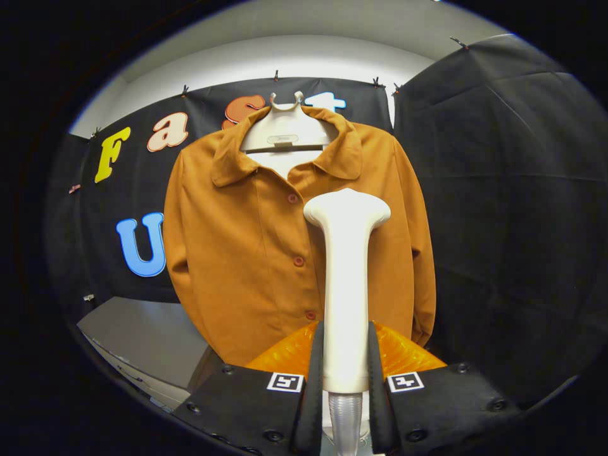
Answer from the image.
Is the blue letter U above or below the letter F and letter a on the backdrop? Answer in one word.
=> Below
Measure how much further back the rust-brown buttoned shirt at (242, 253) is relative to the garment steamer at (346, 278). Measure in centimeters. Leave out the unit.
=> 14.4
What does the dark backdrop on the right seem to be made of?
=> It seems to be made of black fabric.
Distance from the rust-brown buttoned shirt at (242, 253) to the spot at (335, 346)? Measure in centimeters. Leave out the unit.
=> 20.4
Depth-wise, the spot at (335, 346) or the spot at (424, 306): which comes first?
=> spot at (335, 346)
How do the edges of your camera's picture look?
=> The edges are curved and fade to black, as with a fisheye lens.
